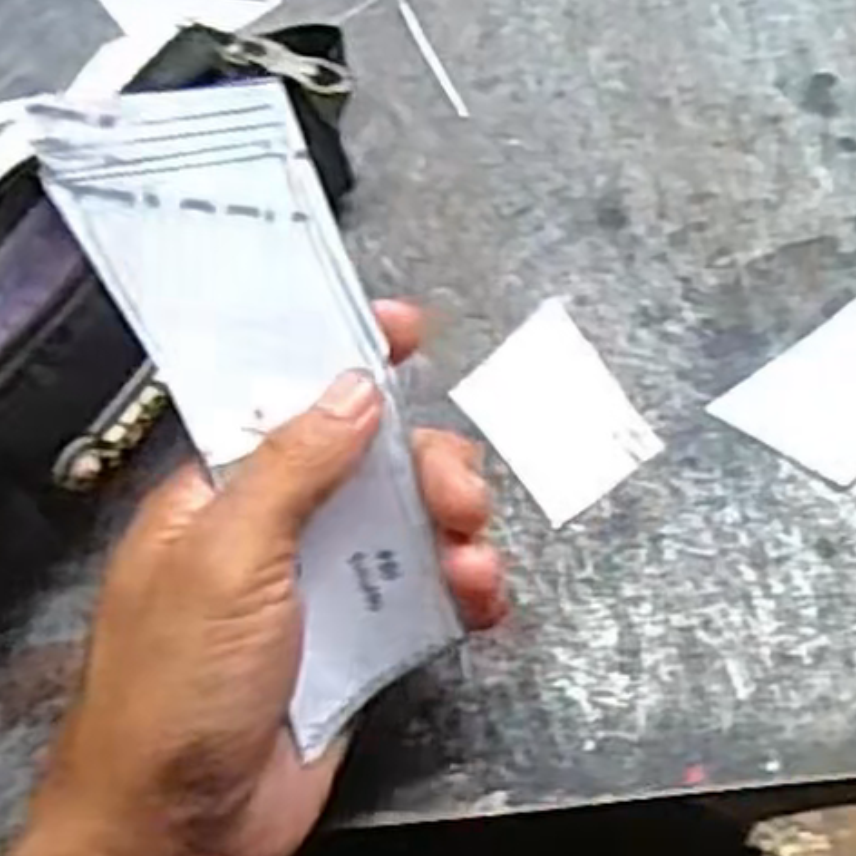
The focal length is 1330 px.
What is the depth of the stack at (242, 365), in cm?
32.2
